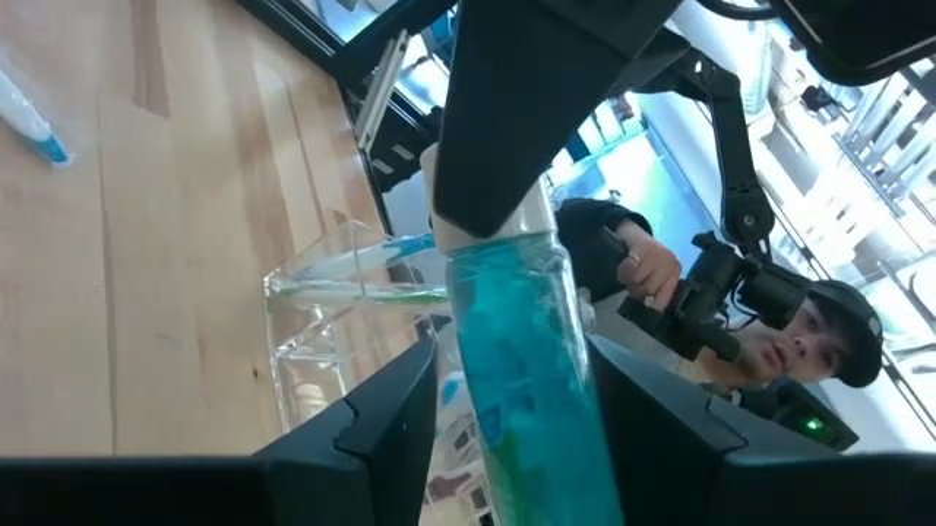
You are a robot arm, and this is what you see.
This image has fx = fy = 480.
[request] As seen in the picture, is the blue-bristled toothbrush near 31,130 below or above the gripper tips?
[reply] above
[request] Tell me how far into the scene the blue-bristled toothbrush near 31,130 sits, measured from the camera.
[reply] about 0.22 m
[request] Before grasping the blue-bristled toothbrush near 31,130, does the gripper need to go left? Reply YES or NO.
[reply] YES
